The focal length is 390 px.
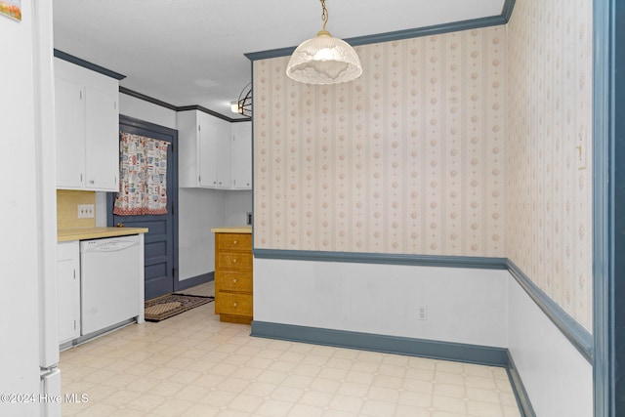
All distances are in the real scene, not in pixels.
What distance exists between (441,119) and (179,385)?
2723mm

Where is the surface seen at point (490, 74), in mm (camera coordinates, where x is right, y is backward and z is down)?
(1344, -2914, -1009)

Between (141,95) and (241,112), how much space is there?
69.2 inches

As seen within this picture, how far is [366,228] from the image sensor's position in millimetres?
3260

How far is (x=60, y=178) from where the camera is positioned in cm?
342

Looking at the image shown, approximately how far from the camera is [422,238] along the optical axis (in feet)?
10.2

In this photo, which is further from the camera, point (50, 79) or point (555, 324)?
point (555, 324)

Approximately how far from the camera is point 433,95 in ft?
10.0

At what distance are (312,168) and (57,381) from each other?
106 inches

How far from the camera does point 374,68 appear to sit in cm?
322

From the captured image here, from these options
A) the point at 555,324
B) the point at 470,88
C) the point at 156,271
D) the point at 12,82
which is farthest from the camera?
the point at 156,271

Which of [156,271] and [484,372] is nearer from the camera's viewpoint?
[484,372]

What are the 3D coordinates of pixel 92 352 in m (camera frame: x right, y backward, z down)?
(-1.82, -3.19, 1.18)

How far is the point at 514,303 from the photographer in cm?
263

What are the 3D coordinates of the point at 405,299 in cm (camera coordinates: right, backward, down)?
(76, -316, 74)

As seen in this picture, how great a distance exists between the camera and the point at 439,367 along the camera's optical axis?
114 inches

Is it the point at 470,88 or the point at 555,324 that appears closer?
the point at 555,324

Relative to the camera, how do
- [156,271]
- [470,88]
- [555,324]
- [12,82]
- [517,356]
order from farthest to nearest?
[156,271]
[470,88]
[517,356]
[555,324]
[12,82]

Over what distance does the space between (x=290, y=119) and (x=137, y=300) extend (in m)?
2.39

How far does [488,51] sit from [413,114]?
70cm

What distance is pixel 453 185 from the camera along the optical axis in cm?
302

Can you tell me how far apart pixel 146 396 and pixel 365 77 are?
9.35 feet

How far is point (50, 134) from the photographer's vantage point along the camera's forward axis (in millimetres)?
920
